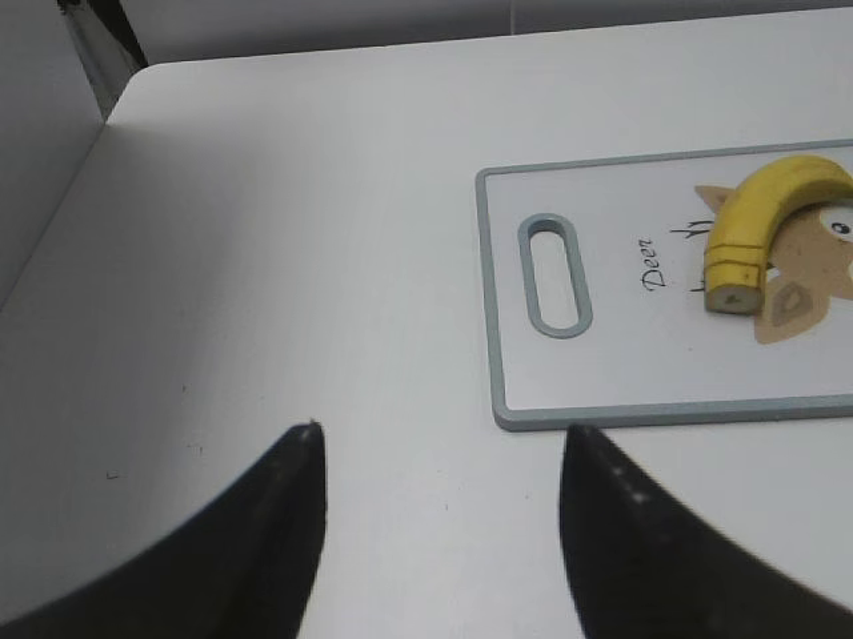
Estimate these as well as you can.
Which is closer to the hand's fingertips, the cutting board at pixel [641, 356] or the banana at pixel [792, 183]? -> The cutting board
